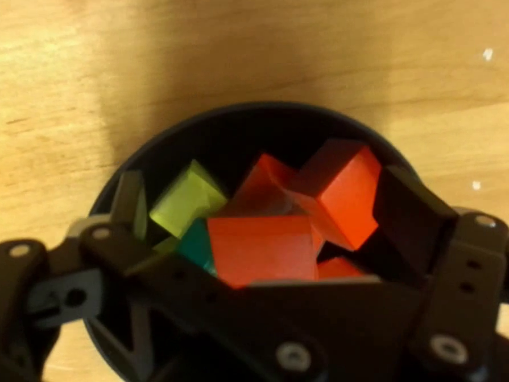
Measure the width of the yellow block at (186,199) from the image. Report lengths in mm. 23
how long is the thing, the yellow block at (186,199)
Report lengths in mm. 36
between the yellow block at (186,199) and the red block at (263,249) which is further from camera yellow block
What distance is the green block at (197,242) from the camera at? Report lengths in mm. 205
